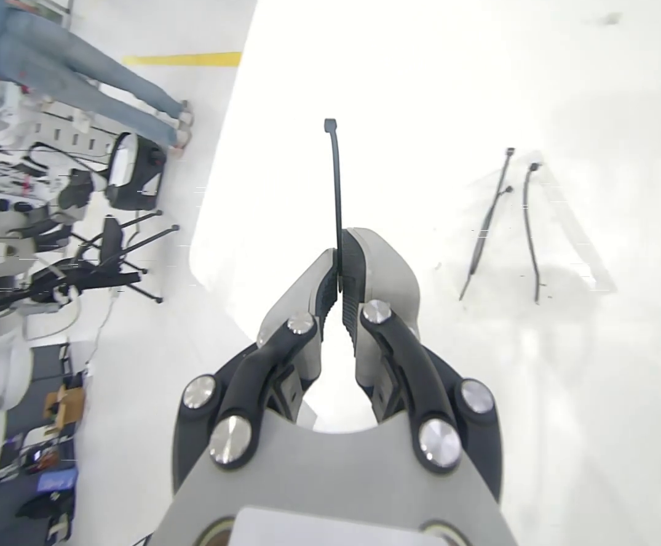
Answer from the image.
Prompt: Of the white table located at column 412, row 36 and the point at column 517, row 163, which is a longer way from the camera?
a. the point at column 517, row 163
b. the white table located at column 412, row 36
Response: b. the white table located at column 412, row 36

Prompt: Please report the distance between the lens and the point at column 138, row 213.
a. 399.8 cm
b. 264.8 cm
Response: b. 264.8 cm

